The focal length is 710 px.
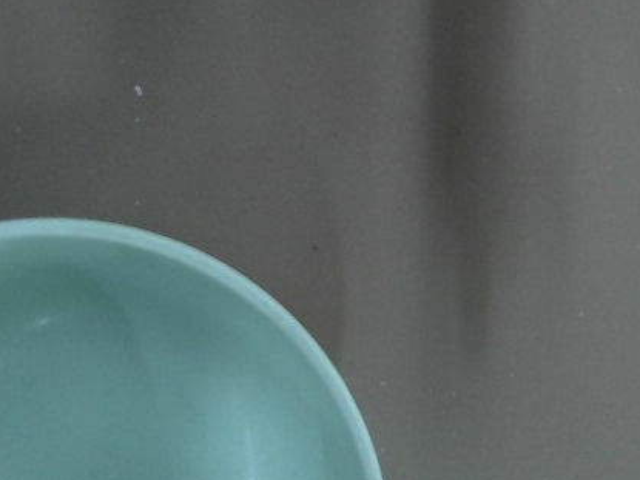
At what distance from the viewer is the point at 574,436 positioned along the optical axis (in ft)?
0.701

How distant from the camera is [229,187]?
197mm

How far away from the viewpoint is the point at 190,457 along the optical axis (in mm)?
196

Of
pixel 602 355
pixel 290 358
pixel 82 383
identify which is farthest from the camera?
pixel 602 355

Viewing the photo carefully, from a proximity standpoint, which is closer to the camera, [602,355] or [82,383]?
[82,383]

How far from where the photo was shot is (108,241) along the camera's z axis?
0.141 metres

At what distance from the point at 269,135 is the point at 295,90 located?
0.048ft

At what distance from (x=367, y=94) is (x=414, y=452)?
10.2 centimetres

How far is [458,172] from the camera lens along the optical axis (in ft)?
0.669

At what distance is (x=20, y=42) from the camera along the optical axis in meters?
0.187

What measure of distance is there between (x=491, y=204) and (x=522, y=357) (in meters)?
0.045

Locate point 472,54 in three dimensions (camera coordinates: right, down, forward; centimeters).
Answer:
(4.3, -5.3, 20.2)

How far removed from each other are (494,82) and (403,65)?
0.087 ft

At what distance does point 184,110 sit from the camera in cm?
19.4

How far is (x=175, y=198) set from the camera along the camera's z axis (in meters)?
0.196

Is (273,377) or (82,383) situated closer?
(273,377)

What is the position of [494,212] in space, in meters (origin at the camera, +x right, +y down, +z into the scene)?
(0.050, -0.008, 0.206)

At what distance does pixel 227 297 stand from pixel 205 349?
0.036 meters

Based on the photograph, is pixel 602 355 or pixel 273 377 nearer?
pixel 273 377

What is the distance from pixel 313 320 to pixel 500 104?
0.081m

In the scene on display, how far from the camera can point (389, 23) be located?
0.651 ft

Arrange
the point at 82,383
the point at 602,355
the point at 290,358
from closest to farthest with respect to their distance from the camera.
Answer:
the point at 290,358 < the point at 82,383 < the point at 602,355

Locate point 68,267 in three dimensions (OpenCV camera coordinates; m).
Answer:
(-0.059, 0.007, 0.164)
